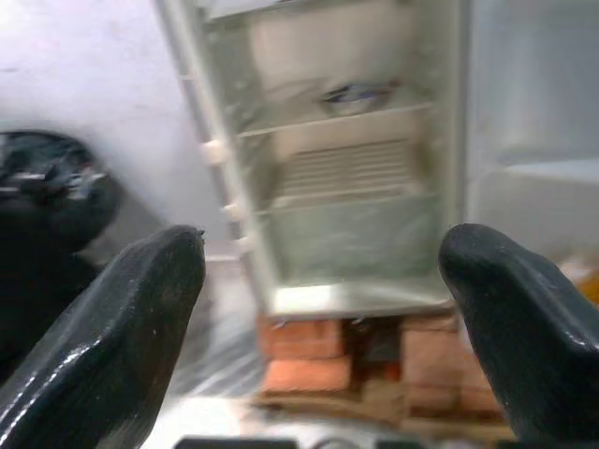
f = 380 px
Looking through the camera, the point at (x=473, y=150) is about 49 cm away.
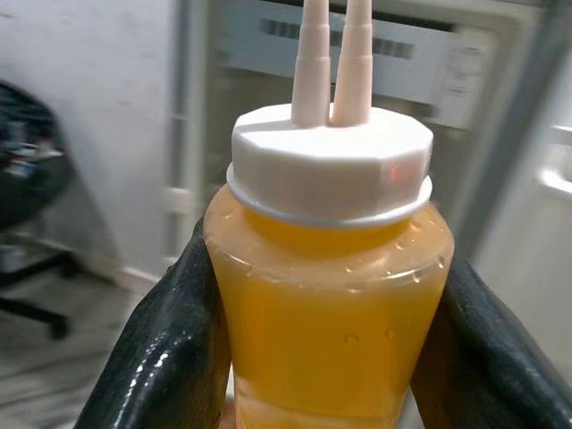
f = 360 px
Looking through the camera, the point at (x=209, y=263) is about 7 cm away.
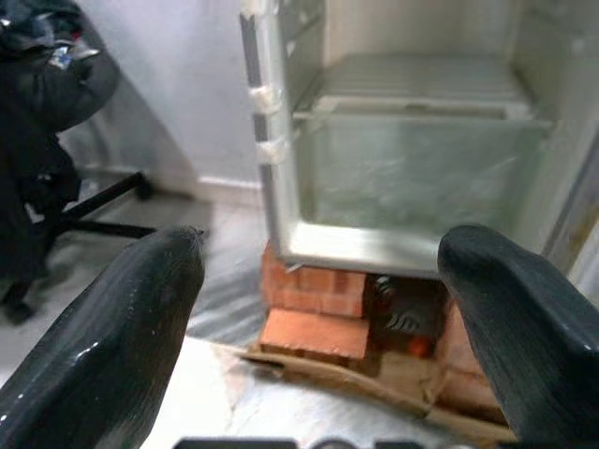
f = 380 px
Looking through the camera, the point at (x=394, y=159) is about 64 cm away.
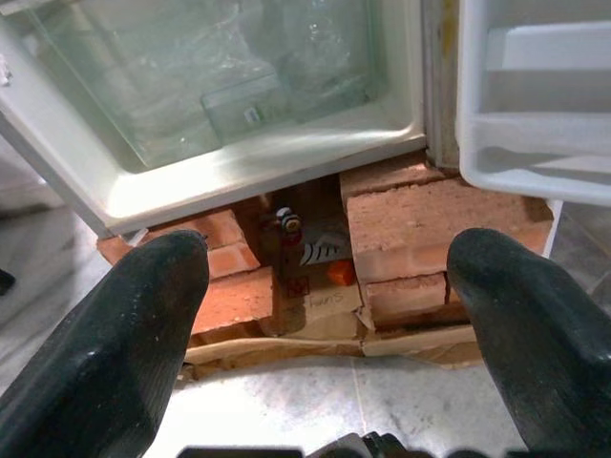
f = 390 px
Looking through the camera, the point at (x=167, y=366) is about 8 cm away.
